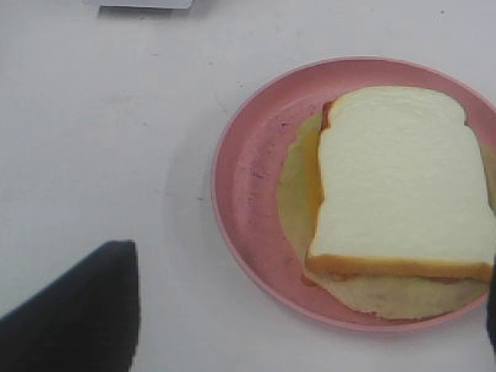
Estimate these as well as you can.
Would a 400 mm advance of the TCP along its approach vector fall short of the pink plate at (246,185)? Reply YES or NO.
NO
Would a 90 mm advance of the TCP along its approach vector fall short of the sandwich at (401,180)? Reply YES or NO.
YES
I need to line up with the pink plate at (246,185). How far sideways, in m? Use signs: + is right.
-0.041
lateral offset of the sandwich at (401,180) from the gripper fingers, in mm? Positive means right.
56
